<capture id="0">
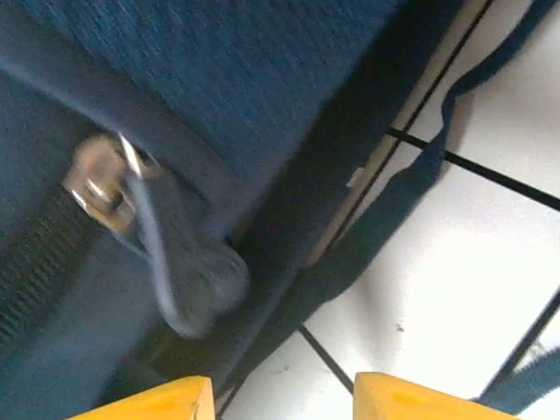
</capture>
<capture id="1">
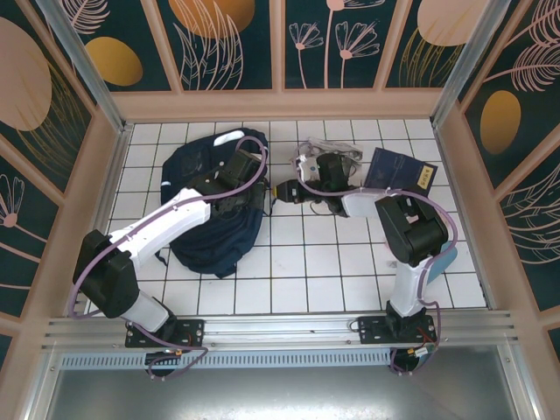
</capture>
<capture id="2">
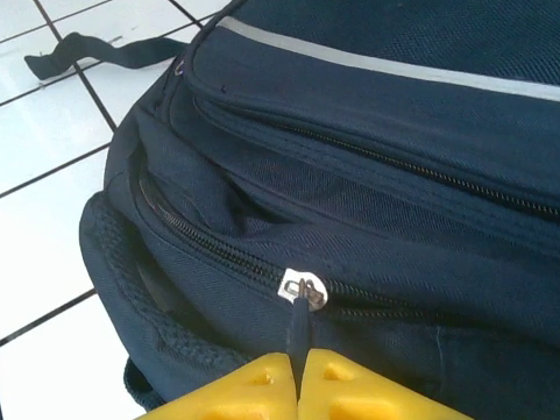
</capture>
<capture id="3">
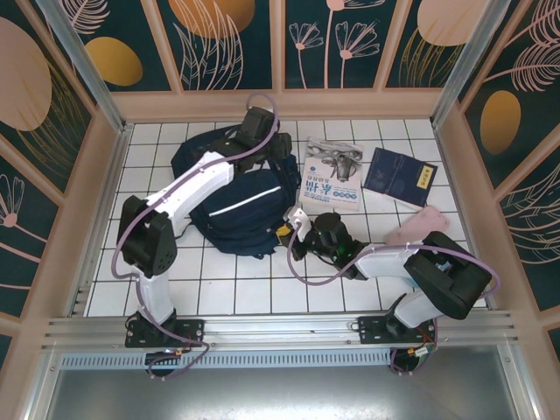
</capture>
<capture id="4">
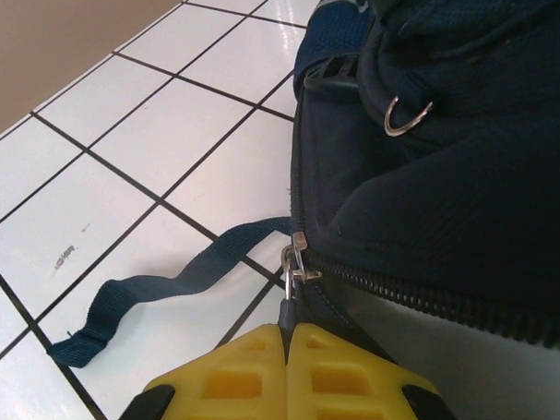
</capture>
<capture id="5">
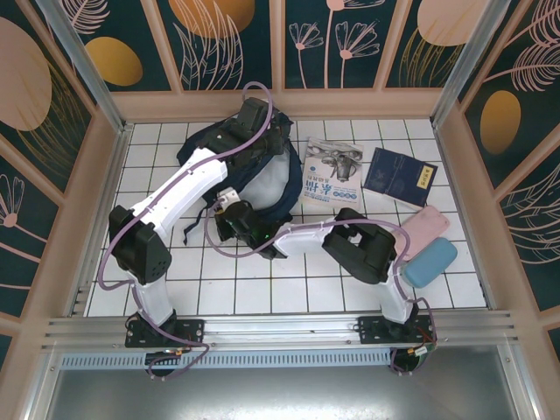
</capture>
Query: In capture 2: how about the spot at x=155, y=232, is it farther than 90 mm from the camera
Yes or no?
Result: Yes
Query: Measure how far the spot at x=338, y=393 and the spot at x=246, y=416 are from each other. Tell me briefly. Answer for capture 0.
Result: About 57 mm, straight-line.
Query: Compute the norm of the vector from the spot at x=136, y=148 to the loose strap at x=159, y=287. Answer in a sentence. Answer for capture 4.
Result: I'd say 134 mm.
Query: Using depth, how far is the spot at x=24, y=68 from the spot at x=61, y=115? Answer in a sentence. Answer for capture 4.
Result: My estimate is 102 mm.
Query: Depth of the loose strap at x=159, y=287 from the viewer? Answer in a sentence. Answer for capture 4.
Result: Its depth is about 183 mm.
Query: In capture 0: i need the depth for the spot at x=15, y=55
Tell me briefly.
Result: Roughly 96 mm from the viewpoint.
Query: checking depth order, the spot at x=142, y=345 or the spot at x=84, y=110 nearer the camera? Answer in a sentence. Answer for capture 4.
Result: The spot at x=142, y=345 is nearer the lens.
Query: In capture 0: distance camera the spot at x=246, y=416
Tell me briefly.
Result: Depth: 239 mm.
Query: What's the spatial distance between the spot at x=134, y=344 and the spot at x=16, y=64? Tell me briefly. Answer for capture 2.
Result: Around 311 mm.
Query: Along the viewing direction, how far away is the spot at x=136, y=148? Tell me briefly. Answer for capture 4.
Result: Roughly 275 mm.
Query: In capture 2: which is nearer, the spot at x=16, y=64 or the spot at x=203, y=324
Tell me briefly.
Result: The spot at x=203, y=324, I think.
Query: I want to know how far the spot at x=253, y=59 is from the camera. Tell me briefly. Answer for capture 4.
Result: Looks like 309 mm.
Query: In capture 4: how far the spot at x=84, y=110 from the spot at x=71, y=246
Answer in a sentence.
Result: They're about 149 mm apart.
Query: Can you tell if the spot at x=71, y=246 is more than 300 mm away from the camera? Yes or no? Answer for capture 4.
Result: No
